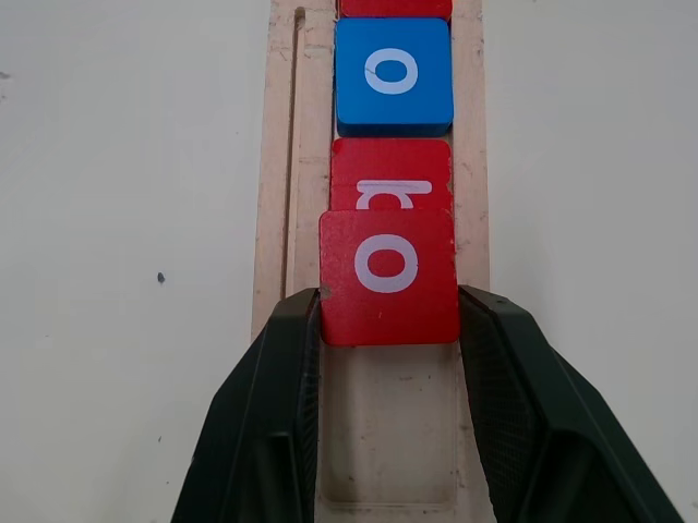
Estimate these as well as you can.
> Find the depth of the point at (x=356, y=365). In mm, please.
That's 106mm.
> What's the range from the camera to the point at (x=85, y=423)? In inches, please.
It's 4.3in away.
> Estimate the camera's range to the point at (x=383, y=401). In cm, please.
10.4cm.
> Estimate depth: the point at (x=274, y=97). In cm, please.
That's 11.7cm.
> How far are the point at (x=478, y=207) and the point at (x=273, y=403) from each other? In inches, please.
approx 3.0in
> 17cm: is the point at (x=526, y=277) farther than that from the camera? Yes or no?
No.
